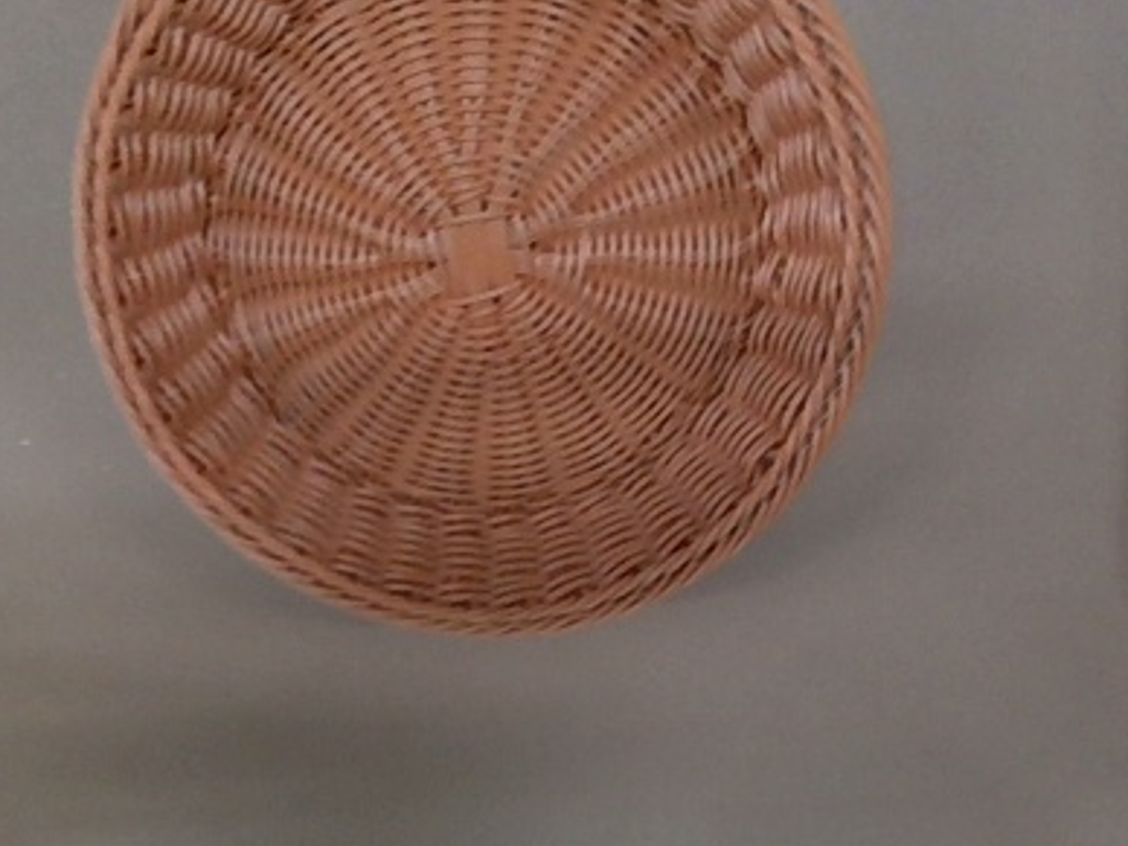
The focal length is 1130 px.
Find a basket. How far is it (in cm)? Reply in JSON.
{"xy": [484, 178], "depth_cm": 43.5}
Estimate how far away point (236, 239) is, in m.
0.447
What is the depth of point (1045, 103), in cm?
42.7
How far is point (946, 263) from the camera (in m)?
0.450
